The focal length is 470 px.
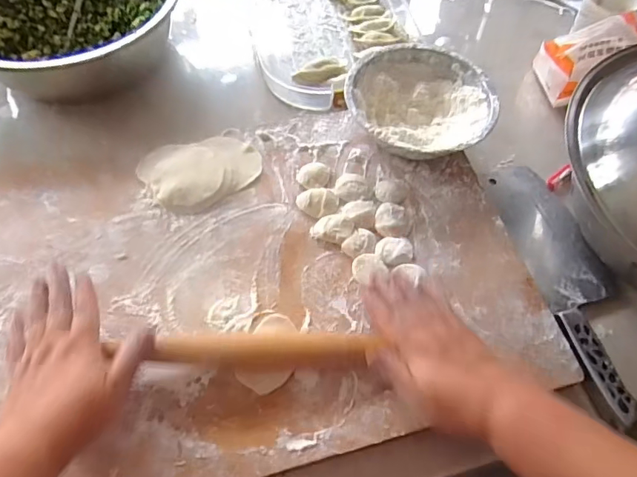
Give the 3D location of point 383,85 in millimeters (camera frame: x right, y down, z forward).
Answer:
(74, -176, 538)

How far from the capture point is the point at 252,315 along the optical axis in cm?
42.7

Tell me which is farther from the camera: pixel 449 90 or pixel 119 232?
pixel 449 90

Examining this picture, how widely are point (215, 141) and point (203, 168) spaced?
0.143 feet

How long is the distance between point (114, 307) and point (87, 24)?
0.413 m

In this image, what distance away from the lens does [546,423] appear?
0.318m

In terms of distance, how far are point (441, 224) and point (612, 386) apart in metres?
0.209

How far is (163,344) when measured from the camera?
0.377 m

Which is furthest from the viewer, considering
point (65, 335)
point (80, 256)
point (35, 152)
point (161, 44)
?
point (161, 44)

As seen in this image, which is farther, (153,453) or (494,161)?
(494,161)

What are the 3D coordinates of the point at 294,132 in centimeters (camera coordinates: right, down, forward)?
(-2.7, -12.2, 53.9)

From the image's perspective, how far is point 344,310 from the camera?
0.433 metres

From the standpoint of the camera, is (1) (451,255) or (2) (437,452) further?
(1) (451,255)

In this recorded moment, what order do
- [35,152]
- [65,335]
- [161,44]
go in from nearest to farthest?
[65,335] < [35,152] < [161,44]

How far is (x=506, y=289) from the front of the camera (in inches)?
17.60

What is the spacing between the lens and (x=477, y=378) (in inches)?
13.66

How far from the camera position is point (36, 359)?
353mm

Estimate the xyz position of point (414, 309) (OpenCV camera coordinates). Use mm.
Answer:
(83, 61, 404)

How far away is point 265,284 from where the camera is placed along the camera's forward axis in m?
0.444

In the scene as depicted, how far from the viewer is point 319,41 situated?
2.116 ft

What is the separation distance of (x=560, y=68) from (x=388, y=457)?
0.486 meters

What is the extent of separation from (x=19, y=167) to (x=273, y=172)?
26.7cm

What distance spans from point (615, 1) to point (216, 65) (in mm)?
521
